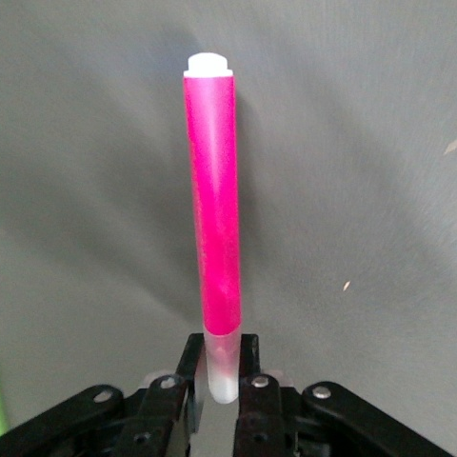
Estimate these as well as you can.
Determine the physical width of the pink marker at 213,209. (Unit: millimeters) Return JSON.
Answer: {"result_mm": 14}
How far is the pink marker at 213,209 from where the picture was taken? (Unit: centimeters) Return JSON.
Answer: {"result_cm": 11.6}
